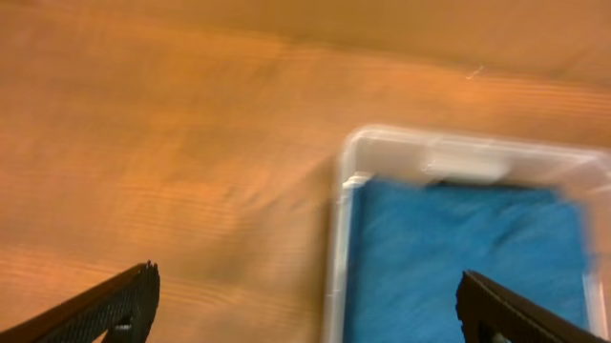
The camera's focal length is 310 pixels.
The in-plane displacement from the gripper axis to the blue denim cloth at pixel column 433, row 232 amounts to 119 mm right and 106 mm down.
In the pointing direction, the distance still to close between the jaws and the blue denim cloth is 165 mm.
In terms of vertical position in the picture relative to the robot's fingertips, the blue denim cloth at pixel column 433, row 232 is further up.
